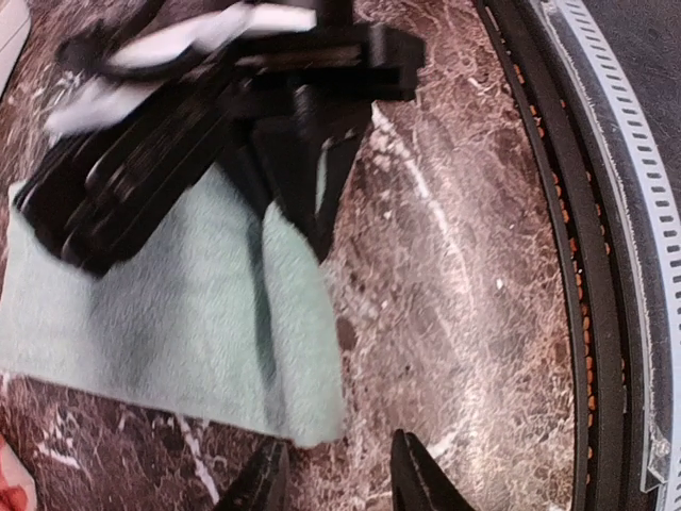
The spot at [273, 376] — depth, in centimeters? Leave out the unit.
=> 16.3
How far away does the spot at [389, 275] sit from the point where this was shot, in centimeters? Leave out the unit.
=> 18.5
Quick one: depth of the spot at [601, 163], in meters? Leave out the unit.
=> 0.195
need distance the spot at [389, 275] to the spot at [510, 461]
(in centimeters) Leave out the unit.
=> 12.4
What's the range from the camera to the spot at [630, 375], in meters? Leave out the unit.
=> 0.165
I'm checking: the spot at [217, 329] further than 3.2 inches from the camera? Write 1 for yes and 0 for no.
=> 1
